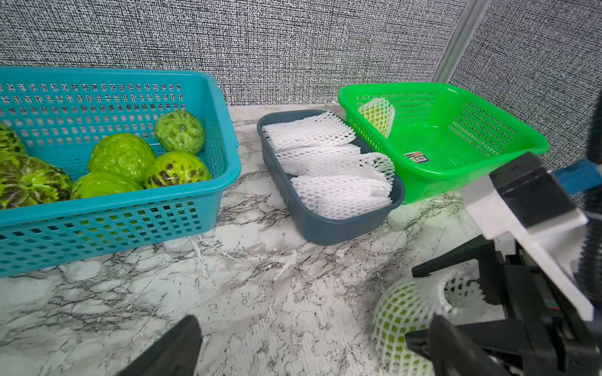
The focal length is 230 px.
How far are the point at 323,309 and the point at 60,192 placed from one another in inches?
12.33

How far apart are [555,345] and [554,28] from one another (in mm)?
699

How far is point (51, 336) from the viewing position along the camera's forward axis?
210mm

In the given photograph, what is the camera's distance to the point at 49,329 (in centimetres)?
21.3

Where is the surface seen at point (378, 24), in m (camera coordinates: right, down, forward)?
(0.194, -0.381, 0.585)

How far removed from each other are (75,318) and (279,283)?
190 millimetres

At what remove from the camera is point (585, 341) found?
0.12 meters

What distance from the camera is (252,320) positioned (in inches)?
9.37

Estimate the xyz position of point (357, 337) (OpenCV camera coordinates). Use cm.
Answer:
(6.0, 14.8, 24.0)

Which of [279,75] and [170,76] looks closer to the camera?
[170,76]

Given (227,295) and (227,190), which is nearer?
(227,295)

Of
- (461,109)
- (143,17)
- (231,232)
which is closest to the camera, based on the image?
(231,232)

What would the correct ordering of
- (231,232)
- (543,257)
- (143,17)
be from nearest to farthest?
(543,257), (231,232), (143,17)

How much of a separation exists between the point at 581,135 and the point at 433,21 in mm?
426

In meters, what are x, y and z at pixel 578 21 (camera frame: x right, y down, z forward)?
(0.571, -0.322, 0.468)

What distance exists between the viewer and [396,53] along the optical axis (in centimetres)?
65.2

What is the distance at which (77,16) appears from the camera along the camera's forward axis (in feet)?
1.33

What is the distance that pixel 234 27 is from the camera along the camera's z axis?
490 mm

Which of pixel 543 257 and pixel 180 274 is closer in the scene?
pixel 543 257

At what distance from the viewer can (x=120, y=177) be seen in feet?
0.84

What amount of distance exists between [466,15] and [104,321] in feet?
3.13

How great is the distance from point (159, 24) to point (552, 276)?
0.61m

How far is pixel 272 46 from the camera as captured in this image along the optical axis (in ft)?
1.75
